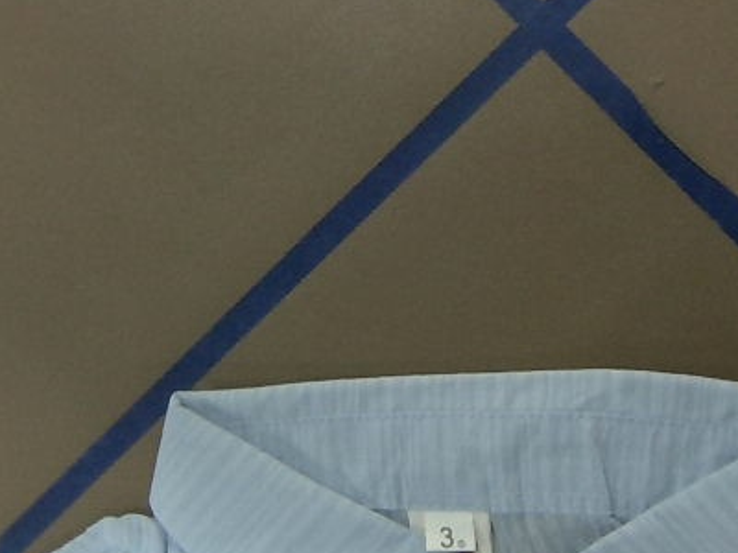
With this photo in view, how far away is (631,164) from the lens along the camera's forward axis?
25.2 cm

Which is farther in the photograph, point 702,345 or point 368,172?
point 368,172

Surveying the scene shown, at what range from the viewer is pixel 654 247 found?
0.251 meters

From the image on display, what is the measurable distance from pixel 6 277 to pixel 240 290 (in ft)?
0.290

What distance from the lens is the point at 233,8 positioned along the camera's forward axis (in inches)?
11.02

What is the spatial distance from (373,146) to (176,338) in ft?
0.300

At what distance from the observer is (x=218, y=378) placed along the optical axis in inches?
11.16

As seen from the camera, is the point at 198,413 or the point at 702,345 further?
the point at 198,413

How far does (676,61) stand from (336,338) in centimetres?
13.4

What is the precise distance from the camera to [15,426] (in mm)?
304

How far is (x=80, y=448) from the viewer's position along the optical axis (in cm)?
29.7

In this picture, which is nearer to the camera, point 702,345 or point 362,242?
point 702,345

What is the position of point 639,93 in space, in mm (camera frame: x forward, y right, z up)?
(251, 81, 55)

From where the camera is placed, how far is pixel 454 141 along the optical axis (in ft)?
0.865

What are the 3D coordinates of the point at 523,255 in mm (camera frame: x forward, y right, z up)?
(260, 47, 7)

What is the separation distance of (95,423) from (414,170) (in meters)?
0.138

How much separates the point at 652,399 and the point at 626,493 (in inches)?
1.15

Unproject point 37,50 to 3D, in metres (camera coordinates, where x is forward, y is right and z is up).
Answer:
(0.299, -0.116, 0.079)

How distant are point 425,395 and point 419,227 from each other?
0.169 ft

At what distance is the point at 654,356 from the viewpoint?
0.251 m

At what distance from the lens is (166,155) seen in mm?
286
